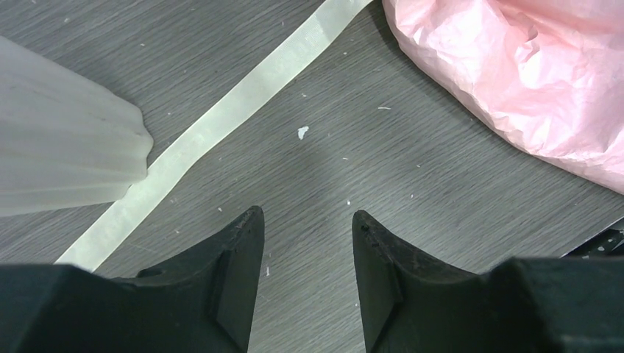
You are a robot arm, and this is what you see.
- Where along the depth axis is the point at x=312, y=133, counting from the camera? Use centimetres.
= 23.7
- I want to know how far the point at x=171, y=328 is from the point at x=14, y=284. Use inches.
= 1.1
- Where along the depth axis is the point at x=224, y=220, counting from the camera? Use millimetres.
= 232
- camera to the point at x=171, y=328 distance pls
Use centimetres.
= 5.7
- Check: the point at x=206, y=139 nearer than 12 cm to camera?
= nope
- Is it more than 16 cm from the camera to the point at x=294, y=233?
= yep
